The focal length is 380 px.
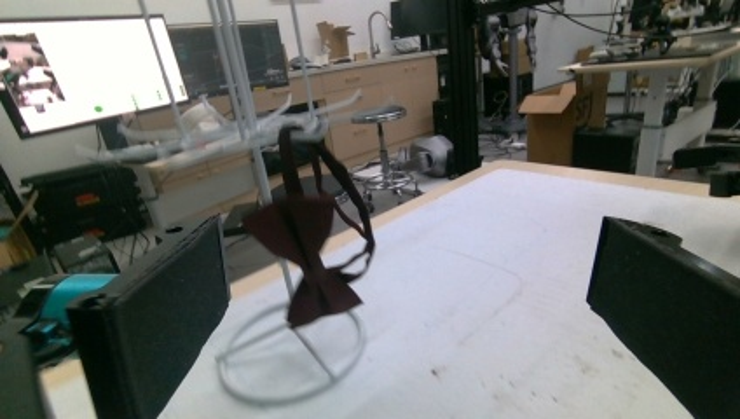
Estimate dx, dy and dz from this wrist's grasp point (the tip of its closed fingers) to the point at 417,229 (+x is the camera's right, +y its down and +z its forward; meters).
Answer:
(0.064, 0.025, 0.458)

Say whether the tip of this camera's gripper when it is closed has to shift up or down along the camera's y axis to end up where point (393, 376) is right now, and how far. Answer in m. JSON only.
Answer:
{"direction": "down", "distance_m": 0.130}

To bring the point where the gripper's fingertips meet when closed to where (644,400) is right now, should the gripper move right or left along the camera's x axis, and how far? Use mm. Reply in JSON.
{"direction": "right", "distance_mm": 180}

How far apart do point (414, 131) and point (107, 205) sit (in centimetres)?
277.9

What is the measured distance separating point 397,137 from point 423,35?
1.28 metres

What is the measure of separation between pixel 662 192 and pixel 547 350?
427mm

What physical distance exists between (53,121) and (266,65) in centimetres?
102.1

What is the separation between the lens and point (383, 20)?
159.70 inches

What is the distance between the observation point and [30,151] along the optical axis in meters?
2.38

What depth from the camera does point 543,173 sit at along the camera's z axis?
0.76 metres

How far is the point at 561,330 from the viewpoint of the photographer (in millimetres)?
331

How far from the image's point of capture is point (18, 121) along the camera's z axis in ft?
4.18

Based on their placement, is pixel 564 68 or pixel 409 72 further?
pixel 409 72

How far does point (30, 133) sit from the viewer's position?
130.2 centimetres

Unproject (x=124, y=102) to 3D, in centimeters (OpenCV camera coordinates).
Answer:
(-97.6, -42.6, 150.1)

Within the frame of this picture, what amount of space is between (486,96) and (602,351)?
472.1 cm

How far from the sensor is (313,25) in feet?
11.54

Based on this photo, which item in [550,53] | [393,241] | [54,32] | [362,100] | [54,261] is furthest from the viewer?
[550,53]

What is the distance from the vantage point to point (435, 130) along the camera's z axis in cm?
396.2

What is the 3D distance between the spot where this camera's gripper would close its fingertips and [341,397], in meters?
0.23

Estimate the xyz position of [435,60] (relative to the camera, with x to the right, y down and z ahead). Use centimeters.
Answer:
(71.5, -158.0, 401.6)

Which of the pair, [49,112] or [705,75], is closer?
[49,112]

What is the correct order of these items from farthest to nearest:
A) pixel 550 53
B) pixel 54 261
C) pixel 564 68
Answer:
pixel 550 53 → pixel 564 68 → pixel 54 261

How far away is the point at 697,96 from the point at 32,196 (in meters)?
4.28

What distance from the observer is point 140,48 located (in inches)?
59.62

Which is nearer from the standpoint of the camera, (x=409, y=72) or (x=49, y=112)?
(x=49, y=112)

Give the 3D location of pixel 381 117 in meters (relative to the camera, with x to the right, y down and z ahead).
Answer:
(0.076, -0.527, 2.201)
